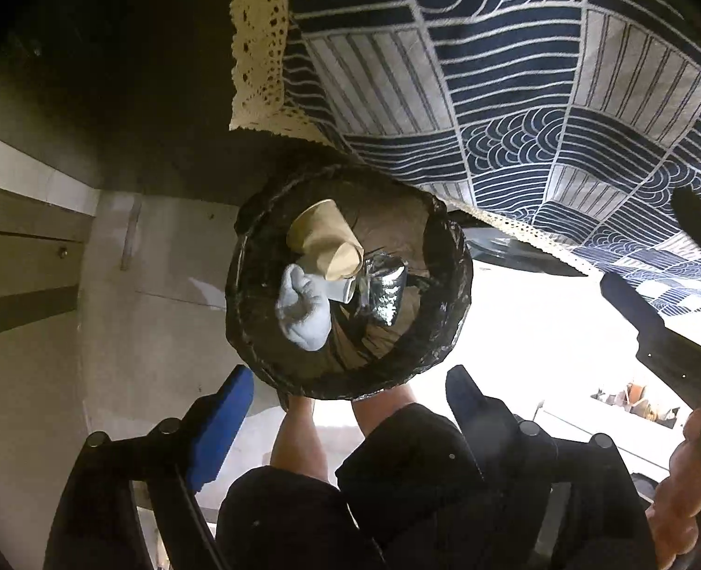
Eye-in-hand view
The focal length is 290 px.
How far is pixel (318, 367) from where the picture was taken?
12 inches.

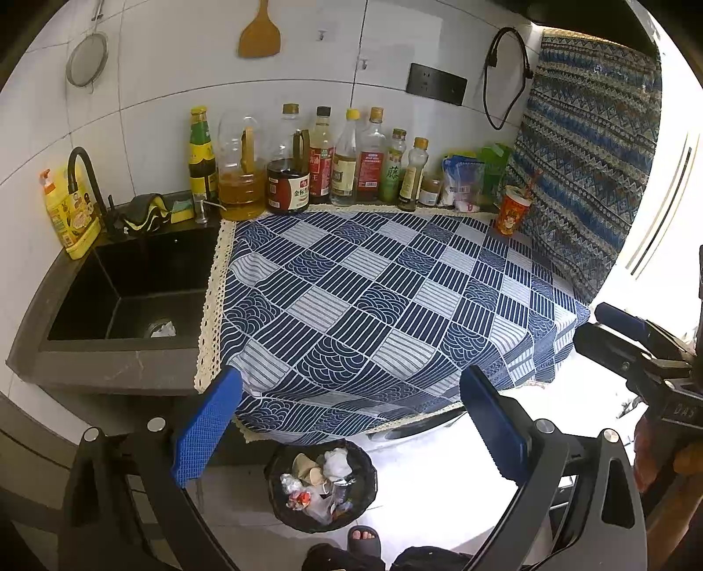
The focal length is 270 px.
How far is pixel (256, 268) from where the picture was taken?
18 inches.

